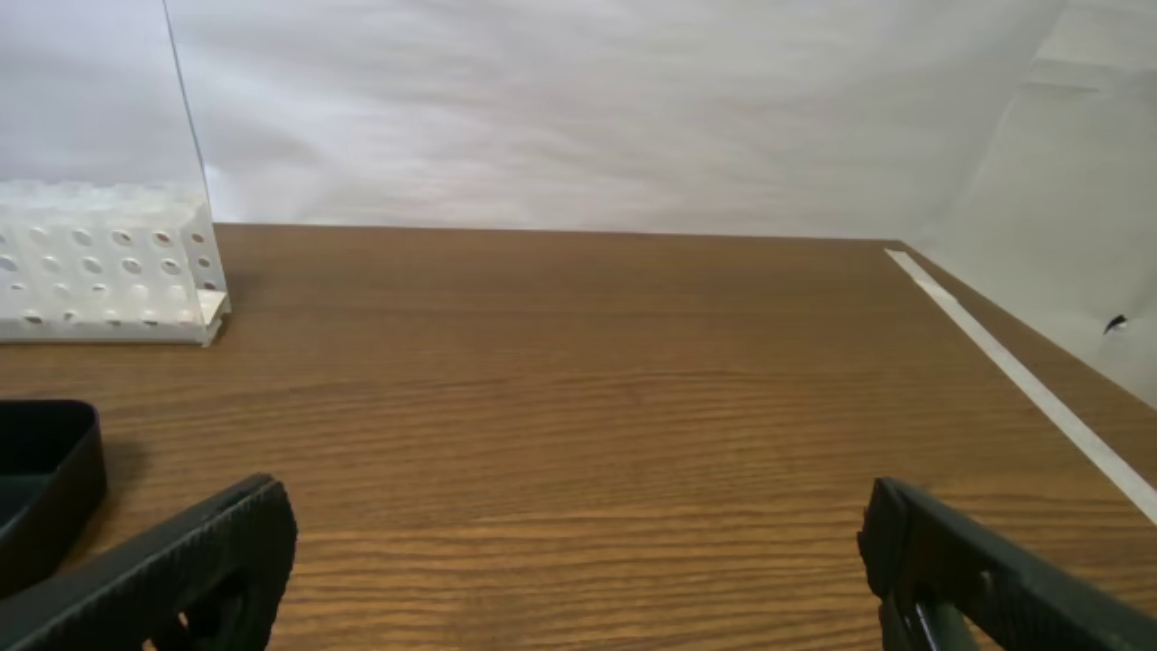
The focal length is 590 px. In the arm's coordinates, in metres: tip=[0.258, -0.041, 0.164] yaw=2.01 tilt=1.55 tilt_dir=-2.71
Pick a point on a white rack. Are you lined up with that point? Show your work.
White rack: pixel (111, 261)
Where the gripper would land if it went straight down: below the image
Offset right in the image ≈ -0.290 m
Offset up in the image ≈ 0.268 m
Image right, in the arm's axes = (cos(yaw), sin(yaw)) = (cos(2.01), sin(2.01)) = (-0.425, 0.905)
Image up, in the arm's axes = (-sin(yaw), cos(yaw)) = (-0.905, -0.425)
Move = offset right × image right + offset up × image up = -0.290 × (-0.425, 0.905) + 0.268 × (-0.905, -0.425) = (-0.119, -0.376) m
New position = tip + move = (0.258, -0.041) + (-0.119, -0.376) = (0.139, -0.417) m
Length of the move = √((-0.119)² + (-0.376)²) = 0.394 m
Lined up (within 0.02 m)? 0.394 ≥ 0.02, so no
